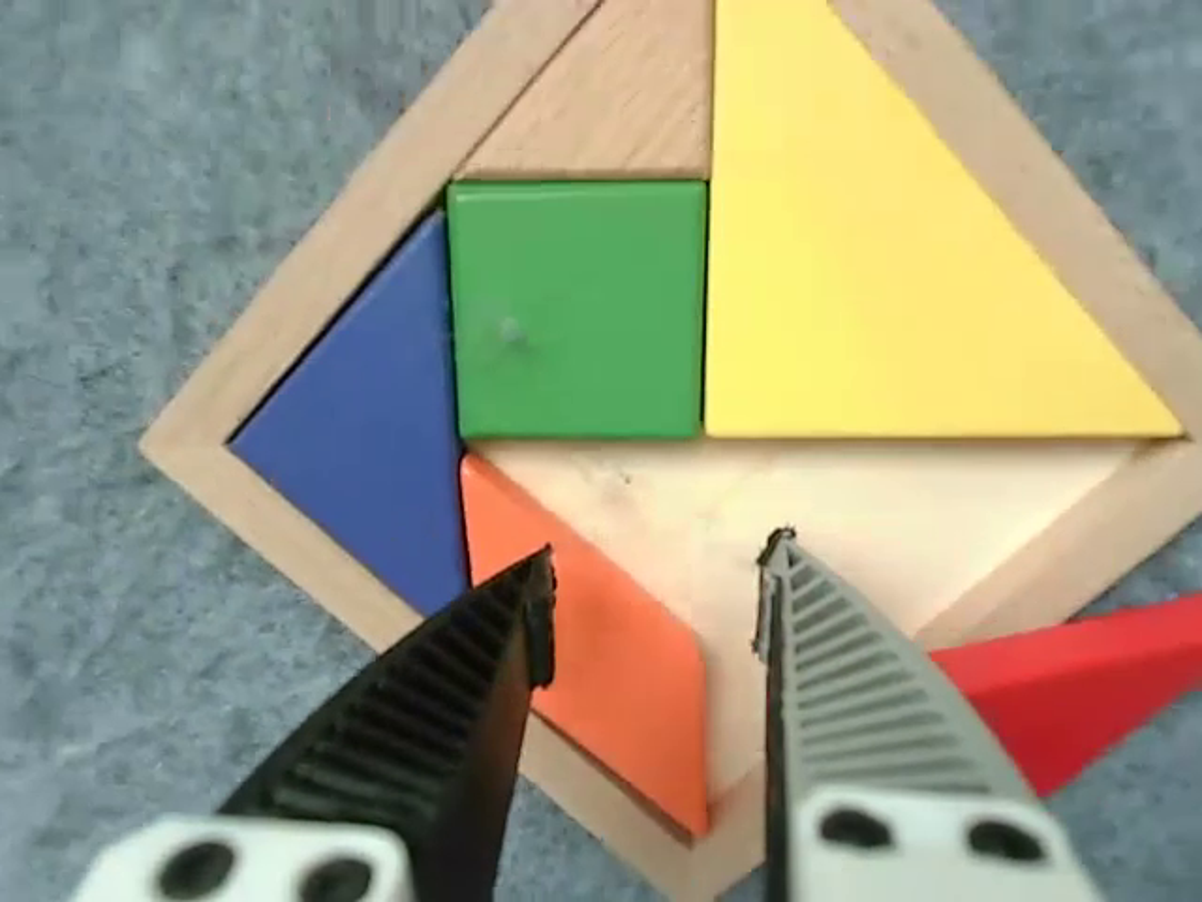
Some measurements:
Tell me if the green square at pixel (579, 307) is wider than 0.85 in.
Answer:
yes
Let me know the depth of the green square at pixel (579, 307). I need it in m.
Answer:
Around 0.117 m.
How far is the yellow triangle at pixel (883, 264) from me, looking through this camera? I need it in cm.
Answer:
11.5 cm or so.
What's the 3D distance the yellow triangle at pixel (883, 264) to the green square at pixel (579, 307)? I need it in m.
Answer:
About 0.042 m.
